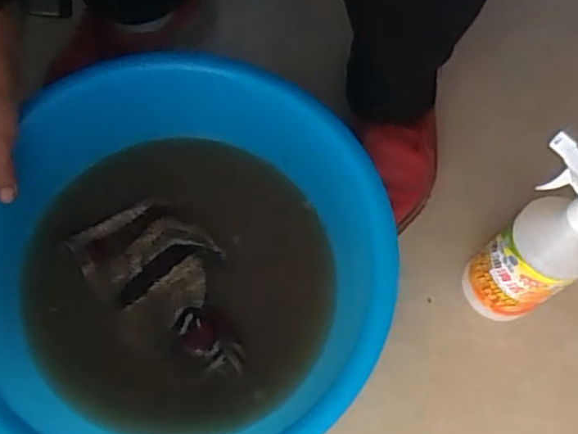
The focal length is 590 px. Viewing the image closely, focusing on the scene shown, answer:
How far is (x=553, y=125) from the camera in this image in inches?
26.76

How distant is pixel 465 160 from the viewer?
2.175ft

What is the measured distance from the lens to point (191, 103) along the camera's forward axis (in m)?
0.577

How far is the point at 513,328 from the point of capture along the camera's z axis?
0.604 m

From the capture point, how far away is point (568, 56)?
0.722 meters

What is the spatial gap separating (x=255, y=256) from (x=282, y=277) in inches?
1.32

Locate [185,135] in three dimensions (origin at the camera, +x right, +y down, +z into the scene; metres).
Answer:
(-0.106, -0.082, 0.610)

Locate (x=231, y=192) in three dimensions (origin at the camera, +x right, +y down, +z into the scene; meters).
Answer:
(-0.059, -0.025, 0.606)

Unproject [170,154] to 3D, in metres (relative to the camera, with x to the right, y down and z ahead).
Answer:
(-0.121, -0.063, 0.606)

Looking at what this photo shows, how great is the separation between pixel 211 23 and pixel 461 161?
0.348m

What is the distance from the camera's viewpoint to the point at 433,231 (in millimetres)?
627

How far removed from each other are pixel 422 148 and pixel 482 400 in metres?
0.255

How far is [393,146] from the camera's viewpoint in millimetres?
598

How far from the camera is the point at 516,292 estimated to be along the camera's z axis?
529mm

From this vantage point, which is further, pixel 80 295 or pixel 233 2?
pixel 233 2

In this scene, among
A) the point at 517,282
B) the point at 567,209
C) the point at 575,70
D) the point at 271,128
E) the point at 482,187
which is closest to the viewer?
the point at 567,209

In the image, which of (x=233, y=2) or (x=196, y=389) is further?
(x=233, y=2)

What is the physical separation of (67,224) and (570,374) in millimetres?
513

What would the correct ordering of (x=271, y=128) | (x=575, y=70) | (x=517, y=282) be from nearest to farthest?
(x=517, y=282), (x=271, y=128), (x=575, y=70)

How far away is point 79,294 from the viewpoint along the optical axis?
54.8 centimetres

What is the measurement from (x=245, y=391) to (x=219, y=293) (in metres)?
0.098

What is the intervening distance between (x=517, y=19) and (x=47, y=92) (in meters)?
0.551

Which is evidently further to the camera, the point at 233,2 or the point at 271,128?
the point at 233,2
